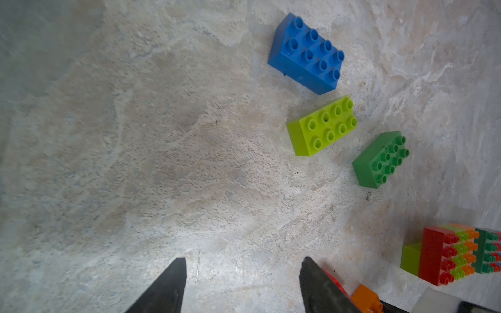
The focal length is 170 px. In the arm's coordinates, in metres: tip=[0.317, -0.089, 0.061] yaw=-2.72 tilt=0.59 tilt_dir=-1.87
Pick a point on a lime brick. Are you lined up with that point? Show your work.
Lime brick: at (322, 126)
Spot straight below the gripper: (219, 229)
Error right in the image ~ 0.086 m
Error up in the image ~ 0.077 m
Image right, in the arm's axes = (cos(yaw), sin(yaw)) = (cos(-2.72), sin(-2.72)) = (-0.912, -0.409)
Image up, in the arm's axes = (-sin(yaw), cos(yaw)) = (0.409, -0.912)
Move = error right * image right + error up * image up = 0.086 * (-0.912, -0.409) + 0.077 * (0.409, -0.912) = (-0.047, -0.105) m
Goal = tip + move = (0.317, -0.089) + (-0.047, -0.105) = (0.270, -0.194) m
Distance to move = sqrt((-0.047)**2 + (-0.105)**2) = 0.115 m
Lined up (within 0.02 m)? 0.115 >= 0.02, so no
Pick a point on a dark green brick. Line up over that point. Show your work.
Dark green brick: at (380, 160)
Spot straight below the gripper: (219, 229)
Error right in the image ~ 0.170 m
Error up in the image ~ 0.050 m
Image right, in the arm's axes = (cos(yaw), sin(yaw)) = (cos(-2.72), sin(-2.72)) = (-0.912, -0.409)
Image up, in the arm's axes = (-sin(yaw), cos(yaw)) = (0.409, -0.912)
Move = error right * image right + error up * image up = 0.170 * (-0.912, -0.409) + 0.050 * (0.409, -0.912) = (-0.135, -0.115) m
Goal = tip + move = (0.317, -0.089) + (-0.135, -0.115) = (0.182, -0.204) m
Distance to move = sqrt((-0.135)**2 + (-0.115)**2) = 0.177 m
Lined up before the move (within 0.02 m)? 0.177 >= 0.02, so no
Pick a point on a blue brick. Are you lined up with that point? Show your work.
Blue brick: at (306, 54)
Spot straight below the gripper: (219, 229)
Error right in the image ~ 0.066 m
Error up in the image ~ 0.130 m
Image right, in the arm's axes = (cos(yaw), sin(yaw)) = (cos(-2.72), sin(-2.72)) = (-0.912, -0.409)
Image up, in the arm's axes = (-sin(yaw), cos(yaw)) = (0.409, -0.912)
Move = error right * image right + error up * image up = 0.066 * (-0.912, -0.409) + 0.130 * (0.409, -0.912) = (-0.007, -0.146) m
Goal = tip + move = (0.317, -0.089) + (-0.007, -0.146) = (0.310, -0.235) m
Distance to move = sqrt((-0.007)**2 + (-0.146)**2) = 0.146 m
Lined up (within 0.02 m)? 0.146 >= 0.02, so no
